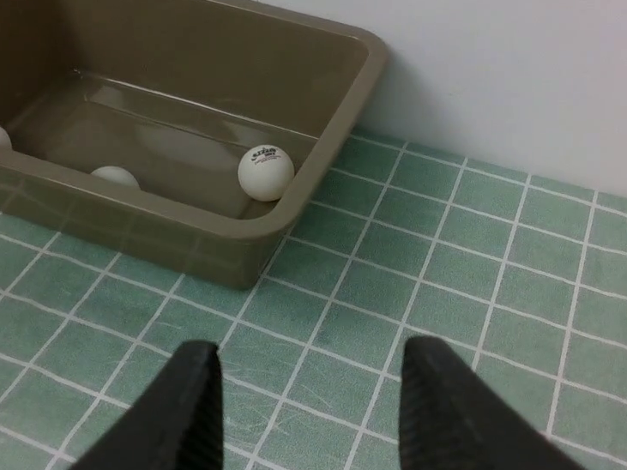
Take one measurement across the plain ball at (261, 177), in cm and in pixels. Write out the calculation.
Physical size ≈ 4.1 cm
Opposite edges: (249, 196), (280, 148)
Size in pixels = √((280 - 249)² + (196 - 148)²) = 57 px
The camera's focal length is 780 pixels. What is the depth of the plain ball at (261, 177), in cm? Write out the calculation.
Depth = focal length · physical size / size in pixels = 780 · 4.1 / 57 = 56.1 cm
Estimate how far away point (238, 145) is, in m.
0.606
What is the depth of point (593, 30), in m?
0.506
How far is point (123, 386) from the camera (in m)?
0.448
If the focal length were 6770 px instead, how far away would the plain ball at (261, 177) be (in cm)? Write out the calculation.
Depth = focal length · physical size / size in pixels = 6770 · 4.1 / 57 = 487.0 cm
